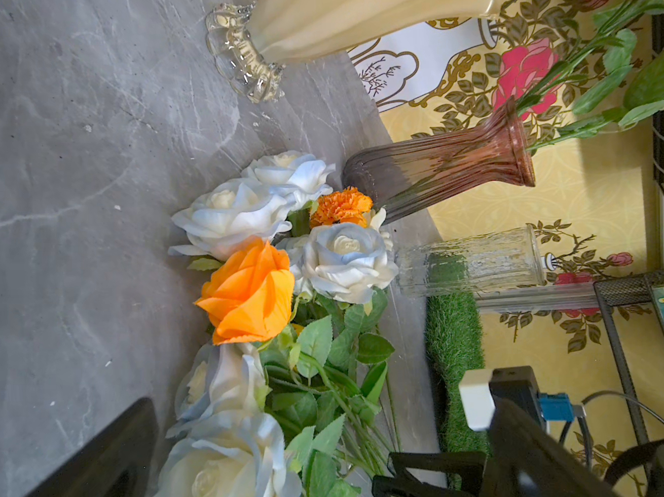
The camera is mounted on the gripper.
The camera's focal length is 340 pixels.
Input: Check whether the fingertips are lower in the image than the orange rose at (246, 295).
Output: yes
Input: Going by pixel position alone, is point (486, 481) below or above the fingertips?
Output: below
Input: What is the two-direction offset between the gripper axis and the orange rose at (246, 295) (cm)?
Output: 4.3 to the left, 3.7 down
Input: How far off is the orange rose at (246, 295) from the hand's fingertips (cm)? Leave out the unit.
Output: 11.5
